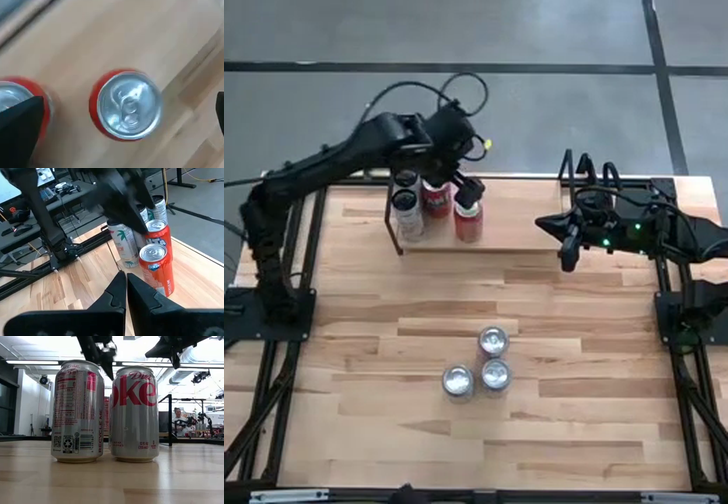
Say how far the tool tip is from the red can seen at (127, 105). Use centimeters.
6.1 centimeters
